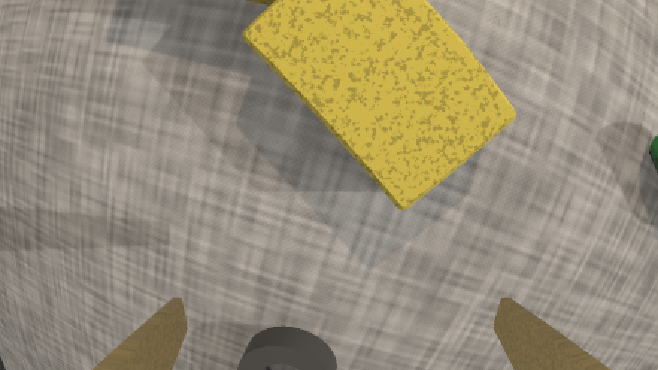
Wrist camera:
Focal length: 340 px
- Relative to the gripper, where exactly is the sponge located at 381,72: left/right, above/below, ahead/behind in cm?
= right by 1.5, up by 7.5, forward by 4.4
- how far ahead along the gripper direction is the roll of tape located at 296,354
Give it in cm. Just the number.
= 6.0
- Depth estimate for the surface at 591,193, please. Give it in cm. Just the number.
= 14.9
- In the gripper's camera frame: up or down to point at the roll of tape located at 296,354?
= down
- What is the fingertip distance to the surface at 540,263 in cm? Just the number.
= 13.4
